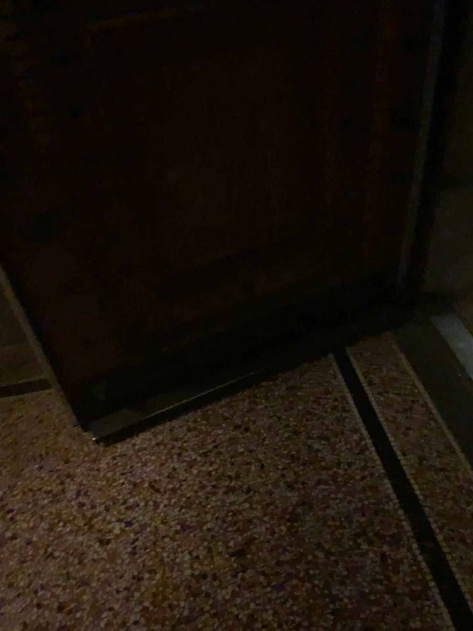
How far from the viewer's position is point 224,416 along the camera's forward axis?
1.73 metres

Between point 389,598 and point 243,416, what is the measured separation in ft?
2.19

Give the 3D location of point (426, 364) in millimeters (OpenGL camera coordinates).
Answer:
(656, -192, -1800)

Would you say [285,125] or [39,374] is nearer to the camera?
[285,125]

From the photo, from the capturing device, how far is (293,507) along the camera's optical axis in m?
1.46

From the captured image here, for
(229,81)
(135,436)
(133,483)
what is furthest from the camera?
(135,436)

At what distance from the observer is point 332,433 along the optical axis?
164 cm

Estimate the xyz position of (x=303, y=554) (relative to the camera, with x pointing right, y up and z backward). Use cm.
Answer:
(17, -63, -135)

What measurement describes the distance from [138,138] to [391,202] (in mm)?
887

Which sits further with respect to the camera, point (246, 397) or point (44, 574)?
point (246, 397)

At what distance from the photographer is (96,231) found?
129 cm

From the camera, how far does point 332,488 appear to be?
1.49m

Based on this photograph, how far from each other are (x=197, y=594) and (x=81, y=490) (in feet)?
1.54

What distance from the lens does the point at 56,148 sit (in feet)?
3.67

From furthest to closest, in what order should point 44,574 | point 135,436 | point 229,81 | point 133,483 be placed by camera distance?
1. point 135,436
2. point 133,483
3. point 44,574
4. point 229,81

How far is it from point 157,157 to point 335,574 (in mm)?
1122

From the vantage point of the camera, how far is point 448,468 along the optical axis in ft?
4.92

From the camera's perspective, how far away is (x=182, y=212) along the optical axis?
4.59 ft

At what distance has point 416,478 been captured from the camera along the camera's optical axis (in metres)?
1.49

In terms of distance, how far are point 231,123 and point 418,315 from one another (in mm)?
1102

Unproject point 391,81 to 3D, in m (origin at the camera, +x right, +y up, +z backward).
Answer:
(0.43, 0.63, -1.44)

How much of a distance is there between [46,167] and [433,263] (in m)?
1.48

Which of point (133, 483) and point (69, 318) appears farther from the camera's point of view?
point (133, 483)
